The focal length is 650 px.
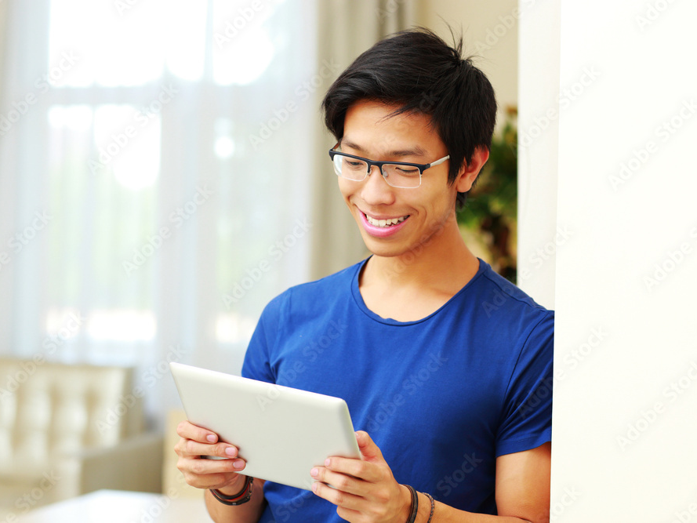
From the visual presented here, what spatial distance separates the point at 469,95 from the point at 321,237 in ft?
6.92

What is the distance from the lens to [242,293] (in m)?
3.14

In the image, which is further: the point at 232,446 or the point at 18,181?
the point at 18,181

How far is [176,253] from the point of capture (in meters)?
3.16

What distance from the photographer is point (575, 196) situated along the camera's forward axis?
2.21 ft

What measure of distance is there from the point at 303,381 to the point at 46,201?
2.64 meters

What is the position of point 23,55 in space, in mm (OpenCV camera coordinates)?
(-1635, -1038, 3239)

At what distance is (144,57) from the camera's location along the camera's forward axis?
3.14 meters

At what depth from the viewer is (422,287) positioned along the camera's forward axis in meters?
1.10

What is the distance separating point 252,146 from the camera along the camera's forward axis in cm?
312

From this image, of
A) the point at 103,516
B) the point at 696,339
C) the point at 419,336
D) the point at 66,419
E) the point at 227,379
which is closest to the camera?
the point at 696,339

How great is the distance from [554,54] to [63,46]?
2.67 meters

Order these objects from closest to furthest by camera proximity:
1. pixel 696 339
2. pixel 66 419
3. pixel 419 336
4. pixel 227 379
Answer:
1. pixel 696 339
2. pixel 227 379
3. pixel 419 336
4. pixel 66 419

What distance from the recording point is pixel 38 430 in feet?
9.90

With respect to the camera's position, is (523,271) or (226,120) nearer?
(523,271)

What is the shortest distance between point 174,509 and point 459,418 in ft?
4.10

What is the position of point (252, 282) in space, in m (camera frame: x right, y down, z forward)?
(-0.47, 0.10, 3.13)

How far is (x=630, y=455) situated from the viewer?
65cm

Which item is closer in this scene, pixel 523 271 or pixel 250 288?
pixel 523 271

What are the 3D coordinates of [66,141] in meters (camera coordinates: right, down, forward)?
(-1.41, -0.60, 3.21)

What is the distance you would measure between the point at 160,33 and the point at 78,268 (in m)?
1.23

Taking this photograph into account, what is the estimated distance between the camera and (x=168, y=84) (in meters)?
3.13

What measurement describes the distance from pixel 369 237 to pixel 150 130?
7.97 ft
